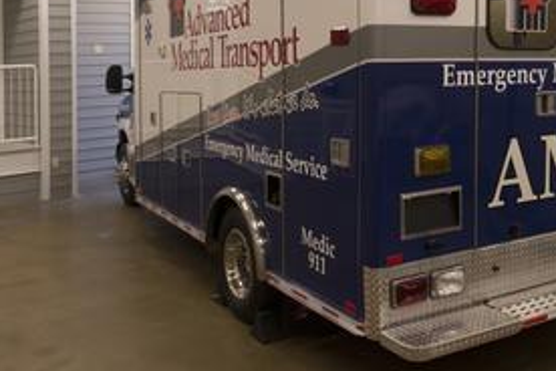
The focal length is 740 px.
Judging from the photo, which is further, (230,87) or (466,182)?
(230,87)

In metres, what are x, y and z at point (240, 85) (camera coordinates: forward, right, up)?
(4.26, -0.22, 0.58)

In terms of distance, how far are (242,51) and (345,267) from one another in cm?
150

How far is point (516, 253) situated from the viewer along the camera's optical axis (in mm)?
3550

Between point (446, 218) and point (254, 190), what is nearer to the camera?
point (446, 218)

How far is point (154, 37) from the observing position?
586cm

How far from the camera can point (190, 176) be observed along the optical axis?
5.24 meters

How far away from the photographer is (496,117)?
11.1 ft

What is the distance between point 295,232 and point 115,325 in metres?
1.57

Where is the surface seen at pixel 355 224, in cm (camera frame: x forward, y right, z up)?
(324, 34, -17)

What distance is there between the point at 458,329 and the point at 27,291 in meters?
3.46

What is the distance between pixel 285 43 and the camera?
3.71 metres

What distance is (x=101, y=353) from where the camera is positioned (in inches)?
167

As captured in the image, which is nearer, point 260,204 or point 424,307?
point 424,307

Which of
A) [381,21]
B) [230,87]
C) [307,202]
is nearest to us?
[381,21]

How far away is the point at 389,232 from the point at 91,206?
607cm

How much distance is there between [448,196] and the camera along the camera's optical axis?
331 centimetres

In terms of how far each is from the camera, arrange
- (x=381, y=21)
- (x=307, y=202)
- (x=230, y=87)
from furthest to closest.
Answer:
(x=230, y=87)
(x=307, y=202)
(x=381, y=21)

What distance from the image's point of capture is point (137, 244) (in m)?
6.75

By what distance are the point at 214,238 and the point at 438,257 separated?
1.90 meters

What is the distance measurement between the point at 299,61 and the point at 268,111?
0.43 meters

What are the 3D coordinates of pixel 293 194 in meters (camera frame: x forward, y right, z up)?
(3.78, 0.08, -0.04)

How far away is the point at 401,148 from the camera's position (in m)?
3.15
